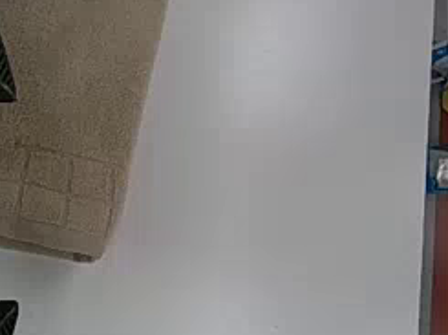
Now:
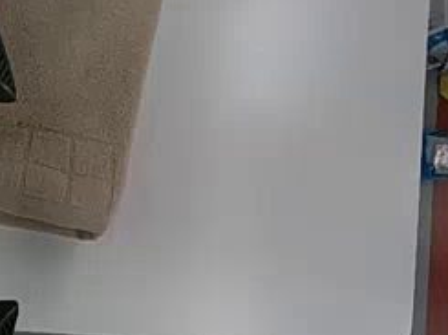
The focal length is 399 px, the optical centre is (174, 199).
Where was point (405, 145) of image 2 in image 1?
[409, 163]
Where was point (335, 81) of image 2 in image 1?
[339, 99]
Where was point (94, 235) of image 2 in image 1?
[91, 258]
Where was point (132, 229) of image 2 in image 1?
[131, 251]
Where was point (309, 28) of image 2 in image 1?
[313, 46]
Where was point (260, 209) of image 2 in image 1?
[262, 229]
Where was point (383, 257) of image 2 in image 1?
[387, 278]
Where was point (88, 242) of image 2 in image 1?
[86, 264]
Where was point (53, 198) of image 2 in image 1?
[50, 221]
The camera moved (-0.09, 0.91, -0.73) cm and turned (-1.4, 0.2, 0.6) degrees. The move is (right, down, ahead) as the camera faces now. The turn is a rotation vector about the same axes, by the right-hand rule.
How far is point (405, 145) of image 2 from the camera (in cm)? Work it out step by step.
Same point in image 1: (409, 163)
Lens distortion: small
Corrected for the turn = (409, 163) rotated by (1.4, -0.2, -0.6) degrees = (407, 151)
Shift in y = 151 − 145 = 6 px, too small to triangulate
Estimated depth ≈ 50.9 cm
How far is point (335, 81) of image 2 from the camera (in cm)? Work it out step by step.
Same point in image 1: (339, 99)
Lens distortion: small
Corrected for the turn = (339, 99) rotated by (1.4, -0.2, -0.6) degrees = (337, 87)
Shift in y = 87 − 81 = 6 px, too small to triangulate
Estimated depth ≈ 44.8 cm
